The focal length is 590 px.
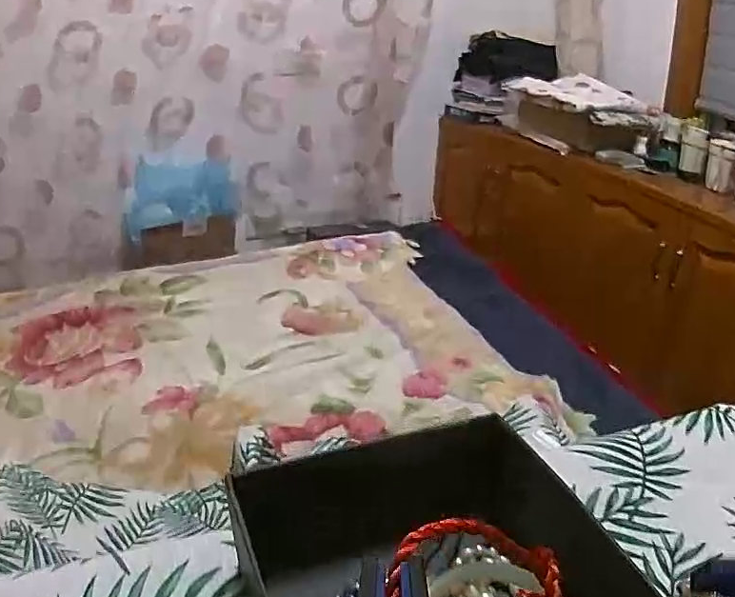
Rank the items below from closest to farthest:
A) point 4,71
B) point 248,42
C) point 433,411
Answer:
1. point 433,411
2. point 4,71
3. point 248,42

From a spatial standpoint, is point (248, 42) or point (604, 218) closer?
point (604, 218)

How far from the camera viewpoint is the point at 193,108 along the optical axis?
6.086 ft

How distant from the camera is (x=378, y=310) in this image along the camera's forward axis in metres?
1.132

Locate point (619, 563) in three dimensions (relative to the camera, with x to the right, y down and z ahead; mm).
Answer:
(94, 95, 187)

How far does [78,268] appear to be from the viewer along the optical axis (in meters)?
1.849

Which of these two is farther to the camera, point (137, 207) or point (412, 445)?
point (137, 207)

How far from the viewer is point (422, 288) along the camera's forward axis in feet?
4.083

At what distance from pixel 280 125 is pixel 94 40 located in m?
0.714

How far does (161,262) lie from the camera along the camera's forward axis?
1.736 metres

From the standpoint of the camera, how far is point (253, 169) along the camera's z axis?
79.00 inches

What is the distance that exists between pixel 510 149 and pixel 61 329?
1475 millimetres

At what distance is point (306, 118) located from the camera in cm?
200.0

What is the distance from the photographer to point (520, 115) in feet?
6.033

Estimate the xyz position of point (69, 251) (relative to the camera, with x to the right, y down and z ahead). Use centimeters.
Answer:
(-100.2, -20.2, 181.5)

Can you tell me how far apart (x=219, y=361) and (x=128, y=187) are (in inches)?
46.02

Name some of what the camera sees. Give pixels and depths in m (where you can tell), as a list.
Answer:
- black open box (470, 472): 0.261 m
- floral blanket (128, 353): 0.957 m
- red braided cord bracelet (470, 534)
- wooden cabinet (680, 258): 1.324 m

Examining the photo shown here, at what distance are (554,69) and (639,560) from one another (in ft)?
6.761
